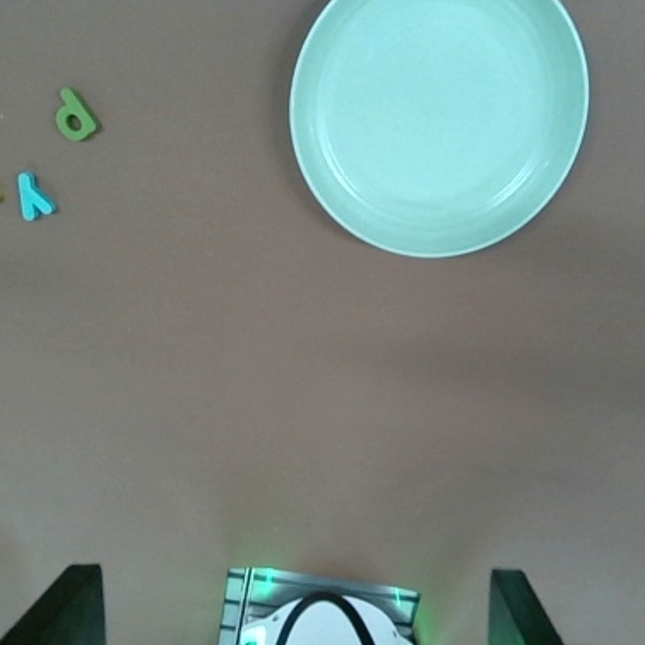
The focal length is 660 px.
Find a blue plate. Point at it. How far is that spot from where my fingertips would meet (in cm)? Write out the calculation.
Where the fingertips would meet: at (302, 584), depth ≈ 16.4 cm
Blue plate: at (438, 105), depth ≈ 45.2 cm
Forward = object depth − fingertip depth = 45.2 − 16.4 = 28.8 cm
Right of the fingertips ≈ 7.4 cm
Down from the fingertips ≈ -22.3 cm
Total distance = √(forward² + right² + down²) = √(28.8² + 7.4² + (-22.3)²) = 37.2 cm
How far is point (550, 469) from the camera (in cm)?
60.0
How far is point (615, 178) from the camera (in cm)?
48.0
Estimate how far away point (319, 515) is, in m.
0.626
